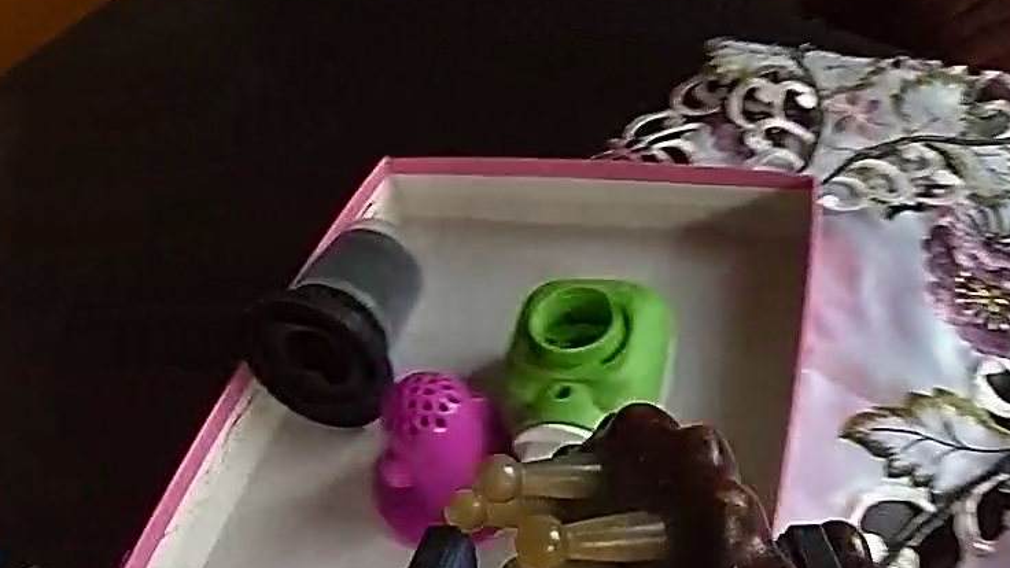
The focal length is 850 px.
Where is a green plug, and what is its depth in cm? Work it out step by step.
Pixel: (592, 346)
Edges: (507, 356), (671, 356)
Apparent span = 671 - 507 = 164 px
True span ≈ 5.1 cm
Distance from the camera = focal length · true span / apparent span = 850 · 5.1 / 164 = 26.4 cm
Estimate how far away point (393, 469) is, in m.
0.250
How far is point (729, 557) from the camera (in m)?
0.098
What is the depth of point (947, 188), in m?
0.337
